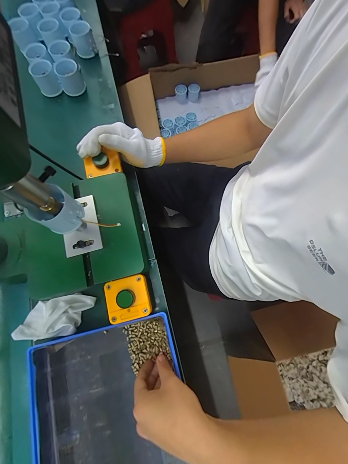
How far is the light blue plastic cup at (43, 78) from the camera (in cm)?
48.9
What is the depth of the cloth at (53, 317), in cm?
37.2
